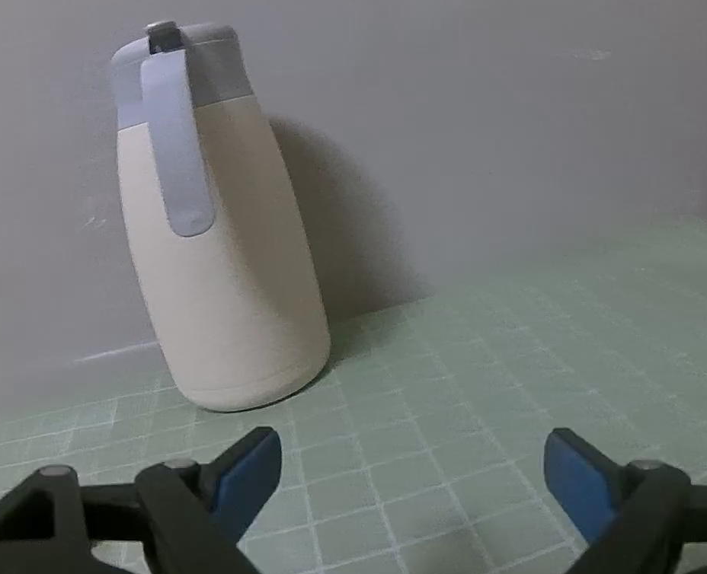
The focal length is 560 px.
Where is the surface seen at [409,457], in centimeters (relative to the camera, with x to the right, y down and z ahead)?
(3.0, 9.4, 29.8)

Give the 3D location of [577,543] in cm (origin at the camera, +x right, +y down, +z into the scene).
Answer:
(9.2, 10.9, 20.6)

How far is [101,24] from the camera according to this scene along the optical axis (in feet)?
1.394

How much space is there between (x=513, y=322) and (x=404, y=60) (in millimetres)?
246

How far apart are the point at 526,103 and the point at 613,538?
1.609 ft

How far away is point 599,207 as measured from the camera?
1.729 feet

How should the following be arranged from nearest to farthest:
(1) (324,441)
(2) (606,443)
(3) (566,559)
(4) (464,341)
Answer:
(3) (566,559)
(2) (606,443)
(1) (324,441)
(4) (464,341)

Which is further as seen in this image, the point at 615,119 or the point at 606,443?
the point at 615,119

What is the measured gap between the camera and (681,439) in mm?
247

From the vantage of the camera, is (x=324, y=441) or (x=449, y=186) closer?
(x=324, y=441)

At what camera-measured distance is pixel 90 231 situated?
470mm

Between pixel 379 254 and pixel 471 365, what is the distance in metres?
0.164

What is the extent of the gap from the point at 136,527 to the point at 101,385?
0.457 m

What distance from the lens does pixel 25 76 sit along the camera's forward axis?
1.394ft

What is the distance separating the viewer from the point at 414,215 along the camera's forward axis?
1.654 feet

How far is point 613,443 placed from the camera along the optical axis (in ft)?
0.861

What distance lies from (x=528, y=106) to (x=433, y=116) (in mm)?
94

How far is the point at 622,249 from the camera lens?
0.524 meters

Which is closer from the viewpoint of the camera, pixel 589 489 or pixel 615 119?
pixel 589 489

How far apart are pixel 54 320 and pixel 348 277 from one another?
28.7 centimetres

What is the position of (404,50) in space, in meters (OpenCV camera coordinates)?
(0.041, -0.210, 0.465)

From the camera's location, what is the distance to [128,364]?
1.650 ft

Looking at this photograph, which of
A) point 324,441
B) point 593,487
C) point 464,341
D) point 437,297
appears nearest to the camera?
point 593,487
